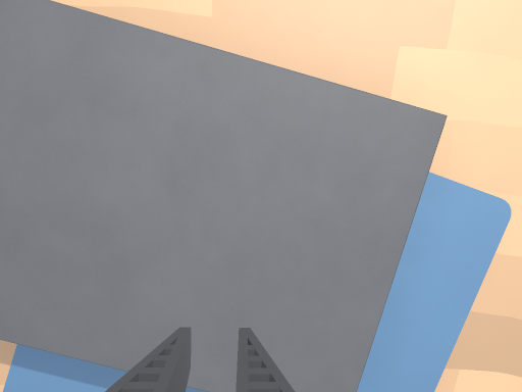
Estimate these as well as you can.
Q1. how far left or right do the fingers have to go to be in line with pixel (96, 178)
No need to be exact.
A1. 63 mm to the left

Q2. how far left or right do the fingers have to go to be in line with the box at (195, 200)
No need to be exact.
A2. 14 mm to the left

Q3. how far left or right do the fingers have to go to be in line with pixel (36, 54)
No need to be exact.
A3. 89 mm to the left

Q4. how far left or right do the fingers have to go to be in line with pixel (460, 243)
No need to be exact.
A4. 139 mm to the right

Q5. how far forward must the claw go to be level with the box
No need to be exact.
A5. 63 mm

